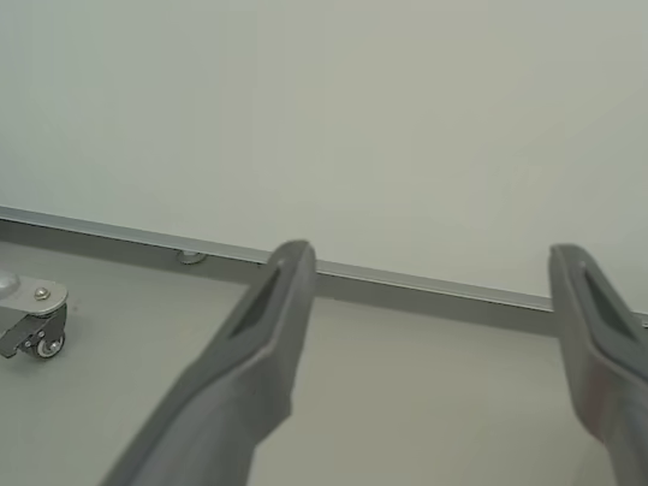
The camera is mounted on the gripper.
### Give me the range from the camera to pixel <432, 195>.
About 604 millimeters.

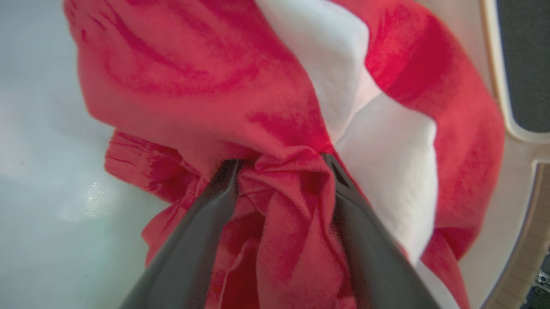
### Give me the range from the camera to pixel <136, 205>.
About 112 millimeters.

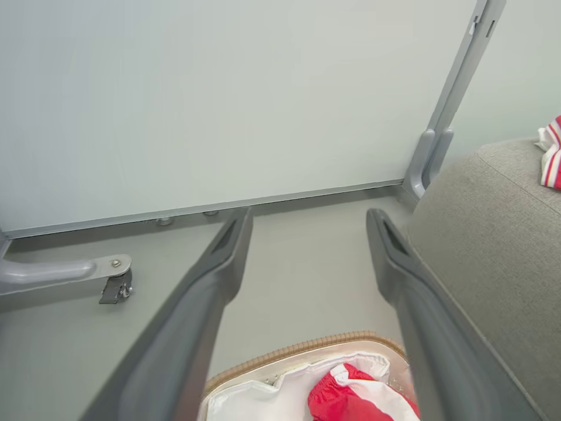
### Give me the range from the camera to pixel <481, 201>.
About 402 millimeters.

